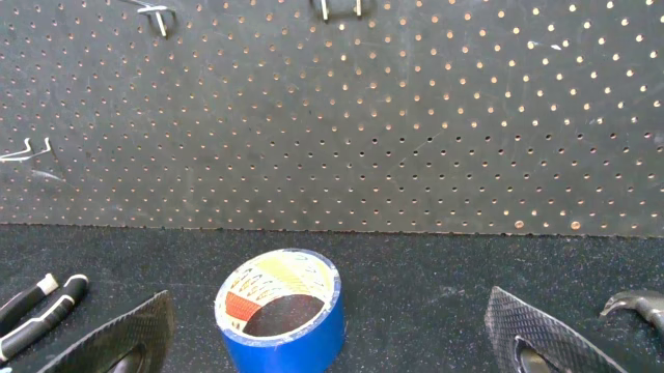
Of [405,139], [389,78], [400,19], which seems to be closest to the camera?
[400,19]

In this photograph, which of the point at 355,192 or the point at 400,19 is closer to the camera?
the point at 400,19

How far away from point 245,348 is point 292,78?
0.226 m

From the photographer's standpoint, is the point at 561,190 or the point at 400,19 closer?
the point at 400,19

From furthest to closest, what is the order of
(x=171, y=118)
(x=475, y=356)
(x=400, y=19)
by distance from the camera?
(x=171, y=118)
(x=400, y=19)
(x=475, y=356)

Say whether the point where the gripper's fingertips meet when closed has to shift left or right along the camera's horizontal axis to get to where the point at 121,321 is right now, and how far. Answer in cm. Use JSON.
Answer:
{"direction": "left", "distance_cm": 4.7}

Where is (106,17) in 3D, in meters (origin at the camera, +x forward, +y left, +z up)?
(0.315, 0.209, 0.162)

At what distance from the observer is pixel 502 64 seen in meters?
0.278

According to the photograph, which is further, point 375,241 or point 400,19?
point 375,241

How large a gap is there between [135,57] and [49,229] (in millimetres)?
273

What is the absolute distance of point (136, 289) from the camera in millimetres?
325

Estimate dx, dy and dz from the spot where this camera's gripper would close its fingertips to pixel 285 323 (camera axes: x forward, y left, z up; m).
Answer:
(0.176, 0.036, -0.078)

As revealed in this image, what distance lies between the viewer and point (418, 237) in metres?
0.353

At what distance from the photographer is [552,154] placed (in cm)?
30.3

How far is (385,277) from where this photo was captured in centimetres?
31.0

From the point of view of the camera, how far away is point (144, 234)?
1.332 feet

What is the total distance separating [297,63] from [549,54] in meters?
0.208

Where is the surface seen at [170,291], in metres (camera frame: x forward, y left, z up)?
(0.320, 0.151, -0.096)

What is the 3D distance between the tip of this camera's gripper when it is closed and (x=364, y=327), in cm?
18.6

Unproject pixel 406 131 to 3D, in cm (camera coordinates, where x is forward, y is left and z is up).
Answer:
(31.5, -7.0, 5.5)

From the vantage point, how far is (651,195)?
0.999 ft

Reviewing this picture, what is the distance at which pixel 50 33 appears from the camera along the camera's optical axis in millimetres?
332

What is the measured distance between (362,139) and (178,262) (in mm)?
229

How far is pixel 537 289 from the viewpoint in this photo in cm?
28.1

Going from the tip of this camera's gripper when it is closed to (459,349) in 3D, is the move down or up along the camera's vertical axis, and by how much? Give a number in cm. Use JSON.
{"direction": "down", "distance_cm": 8.5}

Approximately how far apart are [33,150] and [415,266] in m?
0.451

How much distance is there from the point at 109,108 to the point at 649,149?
1.684ft
